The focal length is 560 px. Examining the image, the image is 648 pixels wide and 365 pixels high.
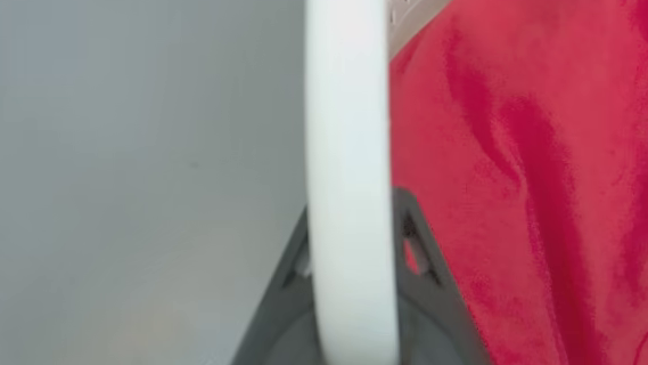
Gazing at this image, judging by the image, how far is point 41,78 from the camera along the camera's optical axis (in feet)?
1.214

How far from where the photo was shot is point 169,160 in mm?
370

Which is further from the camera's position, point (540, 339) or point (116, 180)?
point (116, 180)

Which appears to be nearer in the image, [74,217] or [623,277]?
[623,277]

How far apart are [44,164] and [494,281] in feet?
1.027

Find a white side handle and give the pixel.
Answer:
[344,69]

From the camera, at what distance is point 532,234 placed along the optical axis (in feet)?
0.534

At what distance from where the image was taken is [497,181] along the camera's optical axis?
0.536ft

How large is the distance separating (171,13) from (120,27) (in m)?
0.035

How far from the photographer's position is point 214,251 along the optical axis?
367 millimetres

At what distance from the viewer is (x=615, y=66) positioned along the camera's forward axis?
0.524ft

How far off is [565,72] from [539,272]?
5.9 cm

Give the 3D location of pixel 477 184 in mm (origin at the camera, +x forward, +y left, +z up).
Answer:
(164, -46, 0)

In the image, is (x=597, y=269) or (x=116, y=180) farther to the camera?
(x=116, y=180)

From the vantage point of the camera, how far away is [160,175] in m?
0.370

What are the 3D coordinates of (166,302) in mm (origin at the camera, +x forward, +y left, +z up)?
(367, 102, -78)

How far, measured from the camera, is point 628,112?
0.161 metres
